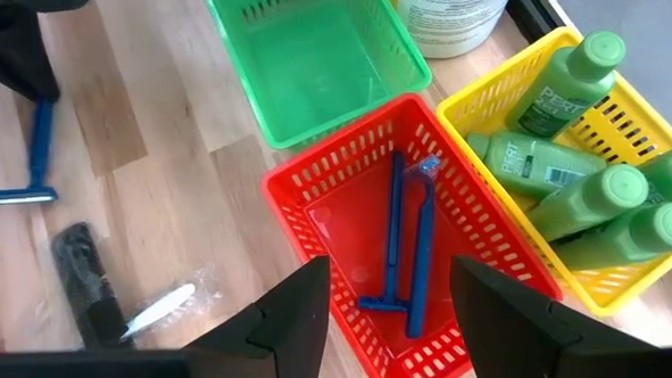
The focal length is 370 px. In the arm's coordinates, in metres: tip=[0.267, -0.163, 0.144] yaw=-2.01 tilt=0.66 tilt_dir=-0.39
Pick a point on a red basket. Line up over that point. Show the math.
Red basket: pixel (326, 189)
Going straight down, the gripper lands at: (385, 295)
Offset right in the picture: about -0.040 m
Offset up in the picture: about 0.074 m
Picture right, in the arm's axes = (cos(yaw), sin(yaw)) = (cos(-2.01), sin(-2.01)) = (-0.425, -0.905)
Picture up, in the arm's axes = (-sin(yaw), cos(yaw)) = (0.905, -0.425)
Move = offset right * picture right + offset up * picture up = -0.040 * (-0.425, -0.905) + 0.074 * (0.905, -0.425) = (0.084, 0.005) m
Target = tip + move = (0.267, -0.163) + (0.084, 0.005) = (0.351, -0.158) m
Length of the move = sqrt(0.084^2 + 0.005^2) = 0.084 m
Lined up to begin with (within 0.02 m)? 0.084 >= 0.02, so no
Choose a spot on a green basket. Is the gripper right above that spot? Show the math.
Green basket: pixel (326, 57)
Going straight down, the gripper lands at: (385, 295)
Offset right in the picture: about -0.044 m
Offset up in the picture: about 0.190 m
Picture right, in the arm's axes = (cos(yaw), sin(yaw)) = (cos(-2.01), sin(-2.01)) = (-0.425, -0.905)
Picture up, in the arm's axes = (-sin(yaw), cos(yaw)) = (0.905, -0.425)
Move = offset right * picture right + offset up * picture up = -0.044 * (-0.425, -0.905) + 0.190 * (0.905, -0.425) = (0.191, -0.041) m
Target = tip + move = (0.267, -0.163) + (0.191, -0.041) = (0.458, -0.204) m
Length of the move = sqrt(0.191^2 + (-0.041)^2) = 0.195 m
Lined up (within 0.02 m)? 0.195 >= 0.02, so no
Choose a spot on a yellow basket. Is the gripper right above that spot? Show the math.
Yellow basket: pixel (622, 131)
Going straight down, the gripper lands at: (385, 295)
Offset right in the picture: about 0.160 m
Offset up in the picture: about 0.104 m
Picture right, in the arm's axes = (cos(yaw), sin(yaw)) = (cos(-2.01), sin(-2.01)) = (-0.425, -0.905)
Picture up, in the arm's axes = (-sin(yaw), cos(yaw)) = (0.905, -0.425)
Move = offset right * picture right + offset up * picture up = 0.160 * (-0.425, -0.905) + 0.104 * (0.905, -0.425) = (0.026, -0.189) m
Target = tip + move = (0.267, -0.163) + (0.026, -0.189) = (0.293, -0.352) m
Length of the move = sqrt(0.026^2 + (-0.189)^2) = 0.191 m
Lined up (within 0.02 m)? 0.191 >= 0.02, so no
